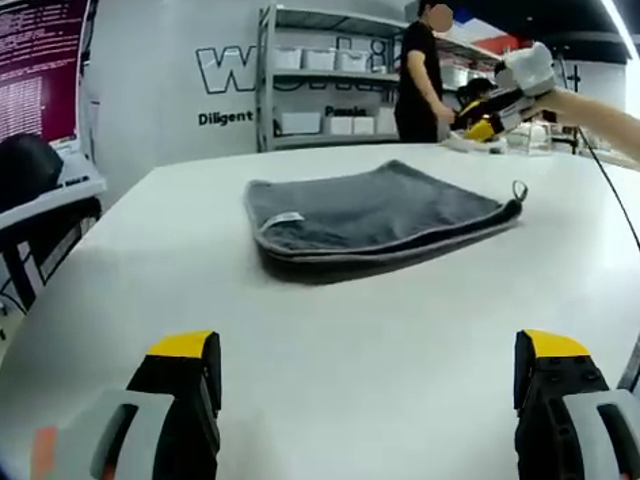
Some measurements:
Q: Find the distance between the person at (418, 68) and pixel (171, 35).
A. 223.3 cm
B. 130.4 cm
C. 382.5 cm
D. 655.3 cm
A: A
Q: distance from the dark grey folded towel at (368, 214) to the white table at (334, 346)?
A. 10.0 cm
B. 21.9 cm
C. 47.8 cm
D. 104.6 cm
A: B
Q: Depth reading at the white table at (334, 346)?
A. 18.9 cm
B. 10.3 cm
A: A
Q: Which is nearest the camera out of pixel (171, 35) and the dark grey folded towel at (368, 214)?
A. the dark grey folded towel at (368, 214)
B. pixel (171, 35)
A: A
Q: What is the range offset of the person at (418, 68) behind pixel (583, 278)?
A. 12.4 cm
B. 25.1 cm
C. 50.9 cm
D. 103.2 cm
A: D
Q: What distance separates pixel (350, 330) from the camera?
A. 4.6 cm
B. 12.4 cm
C. 20.3 cm
D. 7.6 cm
A: C
Q: What's the distance from my viewpoint to pixel (457, 60)?
A. 468.8 cm
B. 309.4 cm
A: B
Q: What's the distance to pixel (300, 105) from the camera position?
A. 265.5 cm
B. 380.3 cm
A: A
